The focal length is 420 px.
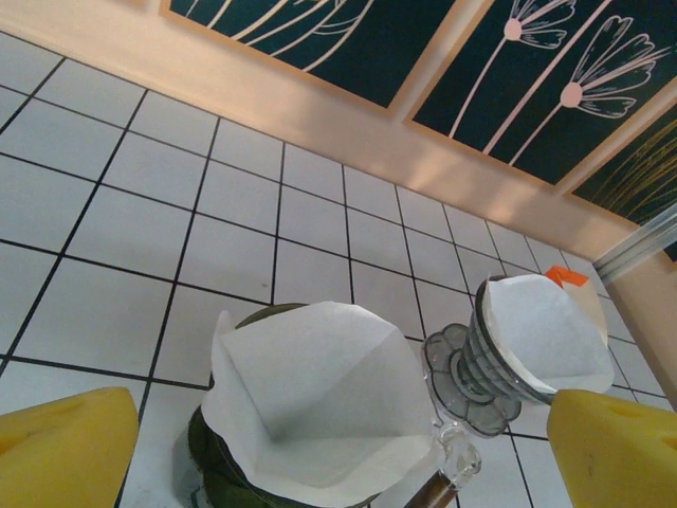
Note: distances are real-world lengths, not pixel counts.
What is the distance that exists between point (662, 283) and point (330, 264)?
706 mm

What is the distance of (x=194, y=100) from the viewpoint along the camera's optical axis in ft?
1.908

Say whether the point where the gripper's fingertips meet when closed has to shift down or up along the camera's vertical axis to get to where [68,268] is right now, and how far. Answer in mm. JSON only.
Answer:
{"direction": "up", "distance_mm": 24}

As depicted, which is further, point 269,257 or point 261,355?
point 269,257

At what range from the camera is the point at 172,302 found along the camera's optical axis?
39.3 cm

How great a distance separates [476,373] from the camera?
308mm

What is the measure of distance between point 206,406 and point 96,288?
0.879ft

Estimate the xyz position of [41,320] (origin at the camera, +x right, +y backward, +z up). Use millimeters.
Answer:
(-235, -331, -51)

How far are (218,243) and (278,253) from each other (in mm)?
71

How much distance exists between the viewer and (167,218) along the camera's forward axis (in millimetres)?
449

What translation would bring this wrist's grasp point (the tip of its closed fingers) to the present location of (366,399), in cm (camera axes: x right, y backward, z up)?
(1.5, -13.2, -4.3)

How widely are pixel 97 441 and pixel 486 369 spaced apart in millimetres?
263

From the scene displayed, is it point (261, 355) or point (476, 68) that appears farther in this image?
point (476, 68)

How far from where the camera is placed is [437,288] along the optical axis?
1.931 ft

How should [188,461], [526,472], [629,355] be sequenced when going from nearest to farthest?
[188,461]
[526,472]
[629,355]

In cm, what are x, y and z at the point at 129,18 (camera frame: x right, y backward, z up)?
(-25.0, -50.1, 28.8)

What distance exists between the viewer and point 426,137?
0.648m

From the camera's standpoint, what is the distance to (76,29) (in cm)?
50.6

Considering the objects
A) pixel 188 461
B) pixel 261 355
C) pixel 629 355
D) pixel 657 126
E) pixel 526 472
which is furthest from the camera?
pixel 629 355

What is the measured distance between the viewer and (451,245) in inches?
26.55

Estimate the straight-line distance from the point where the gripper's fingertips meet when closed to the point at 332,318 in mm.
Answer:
120

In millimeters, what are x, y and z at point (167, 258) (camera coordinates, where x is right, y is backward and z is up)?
(-170, -419, -2)

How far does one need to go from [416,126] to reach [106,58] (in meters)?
0.433

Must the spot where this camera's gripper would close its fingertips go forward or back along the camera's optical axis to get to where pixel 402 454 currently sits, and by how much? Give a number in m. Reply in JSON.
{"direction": "forward", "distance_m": 0.099}

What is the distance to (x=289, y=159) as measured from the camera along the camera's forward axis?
615mm

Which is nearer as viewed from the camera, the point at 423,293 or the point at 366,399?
the point at 366,399

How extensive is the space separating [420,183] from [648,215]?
477mm
